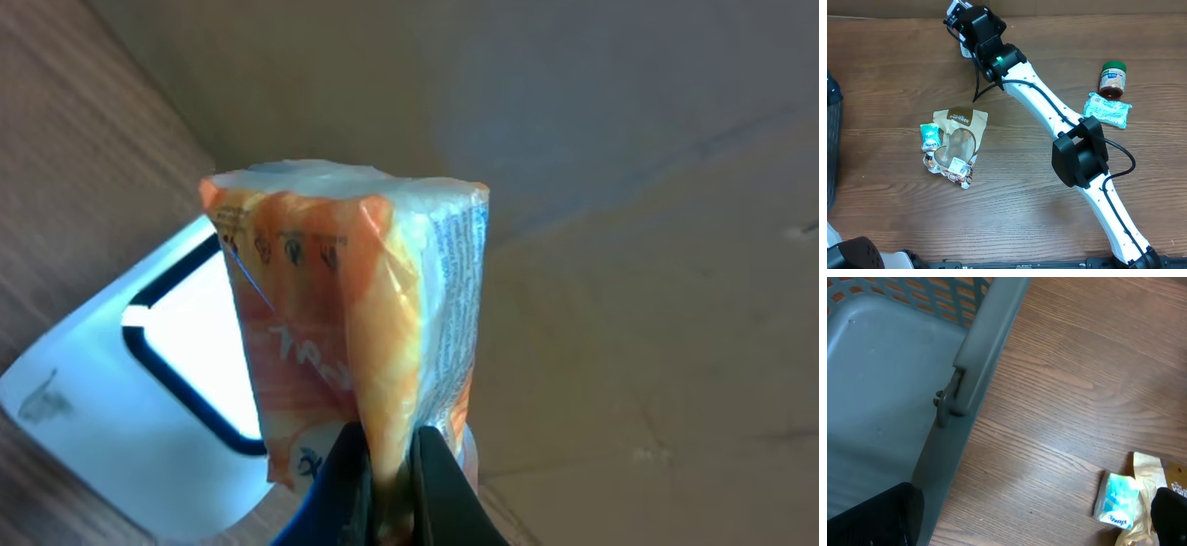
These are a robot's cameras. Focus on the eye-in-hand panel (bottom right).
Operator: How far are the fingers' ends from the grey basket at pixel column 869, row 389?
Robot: Close to 37.0 cm.
